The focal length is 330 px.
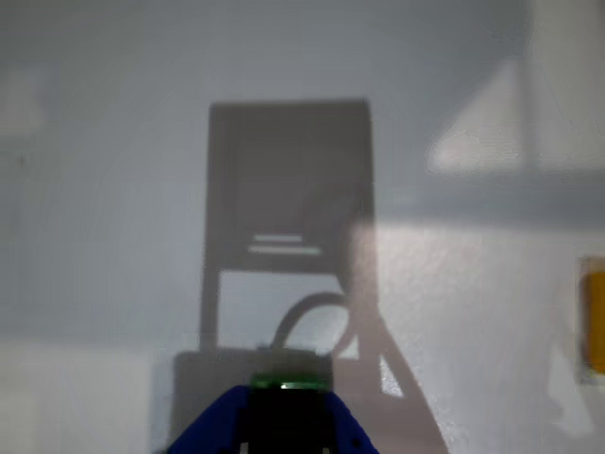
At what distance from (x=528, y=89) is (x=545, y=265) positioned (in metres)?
0.052

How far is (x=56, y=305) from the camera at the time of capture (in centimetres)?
11.6

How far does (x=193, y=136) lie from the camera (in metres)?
0.116

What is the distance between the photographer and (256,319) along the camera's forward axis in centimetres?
10.5

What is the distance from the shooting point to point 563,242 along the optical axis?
0.303ft

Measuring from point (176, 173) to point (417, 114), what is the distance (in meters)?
0.082

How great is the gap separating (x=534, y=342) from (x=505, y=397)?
0.056ft

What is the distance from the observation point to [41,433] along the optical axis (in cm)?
11.1

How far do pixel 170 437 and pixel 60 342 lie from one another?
0.051 metres

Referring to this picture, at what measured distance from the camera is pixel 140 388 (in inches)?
4.24

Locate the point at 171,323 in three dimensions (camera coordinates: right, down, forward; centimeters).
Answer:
(-4.2, 3.0, 10.8)

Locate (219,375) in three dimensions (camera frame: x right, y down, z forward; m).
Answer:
(-0.026, 0.046, 0.105)

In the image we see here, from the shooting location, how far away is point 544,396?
0.088 m

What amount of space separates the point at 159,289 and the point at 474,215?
10.2 centimetres

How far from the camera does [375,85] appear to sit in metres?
0.106

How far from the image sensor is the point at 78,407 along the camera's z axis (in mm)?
110

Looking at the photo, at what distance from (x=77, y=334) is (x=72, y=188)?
5.2cm

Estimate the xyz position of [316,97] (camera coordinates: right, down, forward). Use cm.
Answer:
(0.5, -4.5, 11.1)
